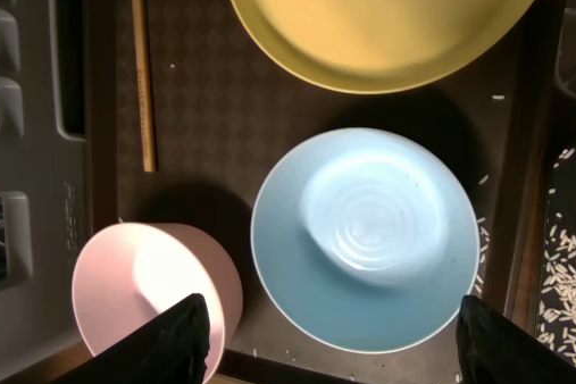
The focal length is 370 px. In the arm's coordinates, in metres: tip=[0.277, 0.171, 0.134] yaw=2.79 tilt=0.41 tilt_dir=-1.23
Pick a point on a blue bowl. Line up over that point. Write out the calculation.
Blue bowl: pixel (366, 233)
Where the gripper would land: (390, 224)
Offset right in the image: about -0.016 m
Offset up in the image: about -0.007 m
Image right, in the arm's axes = (cos(yaw), sin(yaw)) = (cos(2.79), sin(2.79)) = (-0.939, 0.344)
Image up, in the arm's axes = (-sin(yaw), cos(yaw)) = (-0.344, -0.939)
Move = offset right * image right + offset up * image up = -0.016 * (-0.939, 0.344) + (-0.007) * (-0.344, -0.939) = (0.017, 0.001) m
Target = tip + move = (0.277, 0.171) + (0.017, 0.001) = (0.294, 0.172) m
Distance to move = sqrt(0.017^2 + 0.001^2) = 0.017 m
Lined up before the move (within 0.02 m)? 0.017 < 0.02, so yes
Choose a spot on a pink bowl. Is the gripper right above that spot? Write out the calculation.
Pink bowl: pixel (140, 286)
Where the gripper would land: (390, 224)
Offset right in the image: about -0.195 m
Offset up in the image: about -0.063 m
Image right, in the arm's axes = (cos(yaw), sin(yaw)) = (cos(2.79), sin(2.79)) = (-0.939, 0.344)
Image up, in the arm's axes = (-sin(yaw), cos(yaw)) = (-0.344, -0.939)
Move = offset right * image right + offset up * image up = -0.195 * (-0.939, 0.344) + (-0.063) * (-0.344, -0.939) = (0.205, -0.008) m
Target = tip + move = (0.277, 0.171) + (0.205, -0.008) = (0.482, 0.163) m
Distance to move = sqrt(0.205^2 + (-0.008)^2) = 0.205 m
Lined up (within 0.02 m)? 0.205 >= 0.02, so no
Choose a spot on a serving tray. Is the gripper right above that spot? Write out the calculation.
Serving tray: pixel (219, 126)
Where the gripper would land: (390, 224)
Offset right in the image: about -0.119 m
Offset up in the image: about 0.061 m
Image right, in the arm's axes = (cos(yaw), sin(yaw)) = (cos(2.79), sin(2.79)) = (-0.939, 0.344)
Image up, in the arm's axes = (-sin(yaw), cos(yaw)) = (-0.344, -0.939)
Move = offset right * image right + offset up * image up = -0.119 * (-0.939, 0.344) + 0.061 * (-0.344, -0.939) = (0.091, -0.098) m
Target = tip + move = (0.277, 0.171) + (0.091, -0.098) = (0.368, 0.073) m
Distance to move = sqrt(0.091^2 + (-0.098)^2) = 0.134 m
Lined up (within 0.02 m)? 0.134 >= 0.02, so no
